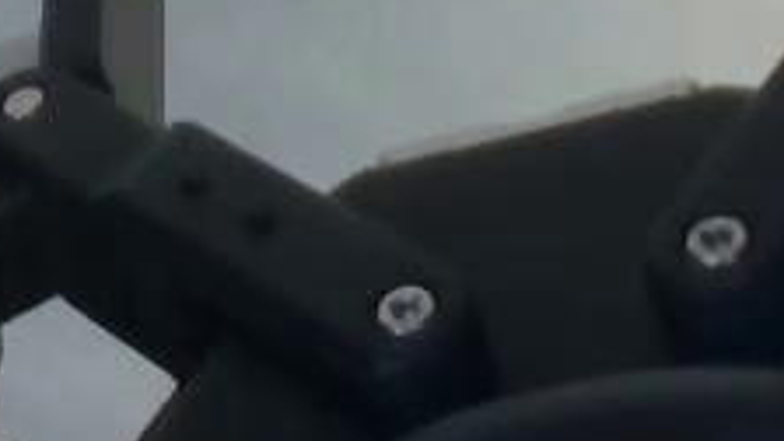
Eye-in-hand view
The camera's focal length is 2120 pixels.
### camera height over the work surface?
around 37.9 centimeters

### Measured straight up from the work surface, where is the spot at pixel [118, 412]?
around 0.0 centimeters

